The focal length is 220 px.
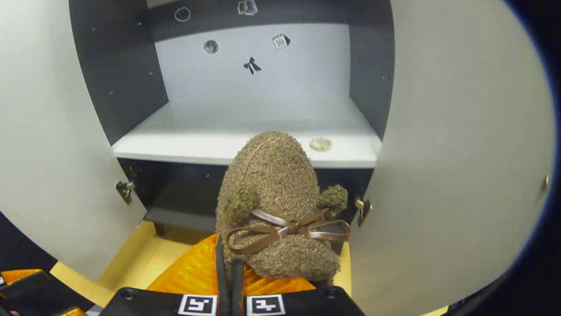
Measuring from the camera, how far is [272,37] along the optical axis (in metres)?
0.435

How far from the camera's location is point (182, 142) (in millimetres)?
343

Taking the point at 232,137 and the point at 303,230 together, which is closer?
the point at 303,230

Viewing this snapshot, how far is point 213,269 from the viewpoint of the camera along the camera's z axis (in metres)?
0.095

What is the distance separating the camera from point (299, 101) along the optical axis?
1.701ft

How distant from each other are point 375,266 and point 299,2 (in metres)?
0.578

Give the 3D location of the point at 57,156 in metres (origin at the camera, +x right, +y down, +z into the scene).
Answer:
(-0.320, 0.004, 0.193)

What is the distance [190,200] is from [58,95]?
14.66 inches

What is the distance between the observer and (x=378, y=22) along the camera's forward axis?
0.252 m

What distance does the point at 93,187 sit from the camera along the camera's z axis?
0.881 ft

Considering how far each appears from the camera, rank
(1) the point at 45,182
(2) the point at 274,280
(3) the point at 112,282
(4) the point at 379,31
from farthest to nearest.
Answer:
1. (3) the point at 112,282
2. (4) the point at 379,31
3. (1) the point at 45,182
4. (2) the point at 274,280

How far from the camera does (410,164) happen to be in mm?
209

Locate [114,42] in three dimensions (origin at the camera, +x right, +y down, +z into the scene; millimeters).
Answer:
(-329, -275, 291)

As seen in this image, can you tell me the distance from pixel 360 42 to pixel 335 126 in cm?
20.4

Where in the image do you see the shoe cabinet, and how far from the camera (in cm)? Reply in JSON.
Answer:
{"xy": [119, 65], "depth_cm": 32.5}

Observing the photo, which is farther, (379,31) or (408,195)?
(379,31)

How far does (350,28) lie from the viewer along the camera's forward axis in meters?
0.401

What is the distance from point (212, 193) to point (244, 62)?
0.366m
